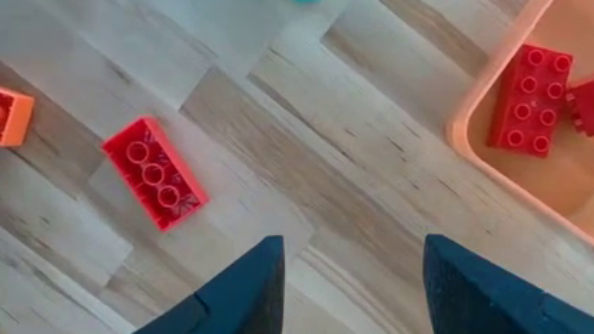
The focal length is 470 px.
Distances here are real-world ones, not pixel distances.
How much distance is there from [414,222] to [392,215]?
0.049 ft

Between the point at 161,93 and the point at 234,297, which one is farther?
the point at 161,93

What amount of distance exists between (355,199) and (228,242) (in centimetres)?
8.8

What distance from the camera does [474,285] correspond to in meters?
0.077

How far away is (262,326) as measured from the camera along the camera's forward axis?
7.9 centimetres

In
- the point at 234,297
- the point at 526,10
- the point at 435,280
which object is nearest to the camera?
the point at 234,297

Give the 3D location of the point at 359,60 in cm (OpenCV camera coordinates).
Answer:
(4.1, -6.7, 29.7)

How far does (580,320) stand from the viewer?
0.065m

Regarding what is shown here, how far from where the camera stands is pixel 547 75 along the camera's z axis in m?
0.272

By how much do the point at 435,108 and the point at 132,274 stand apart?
8.92 inches

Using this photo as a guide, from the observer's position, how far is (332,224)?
0.998 ft

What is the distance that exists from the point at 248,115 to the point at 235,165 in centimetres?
3.3

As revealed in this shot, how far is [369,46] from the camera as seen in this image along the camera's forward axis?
296 mm

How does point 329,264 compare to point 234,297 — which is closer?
point 234,297

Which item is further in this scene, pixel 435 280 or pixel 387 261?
pixel 387 261

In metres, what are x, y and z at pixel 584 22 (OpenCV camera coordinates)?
(0.184, -0.092, 0.289)

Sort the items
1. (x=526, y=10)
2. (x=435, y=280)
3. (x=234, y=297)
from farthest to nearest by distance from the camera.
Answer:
1. (x=526, y=10)
2. (x=435, y=280)
3. (x=234, y=297)

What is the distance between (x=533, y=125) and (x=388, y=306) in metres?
0.146

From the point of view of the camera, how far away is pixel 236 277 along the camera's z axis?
0.269 feet

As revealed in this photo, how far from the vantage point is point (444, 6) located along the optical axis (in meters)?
0.293

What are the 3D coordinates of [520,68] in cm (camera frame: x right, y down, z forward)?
(13.3, -5.9, 27.2)

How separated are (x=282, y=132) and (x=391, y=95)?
2.91 inches

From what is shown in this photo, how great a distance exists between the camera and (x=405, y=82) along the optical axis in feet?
0.974
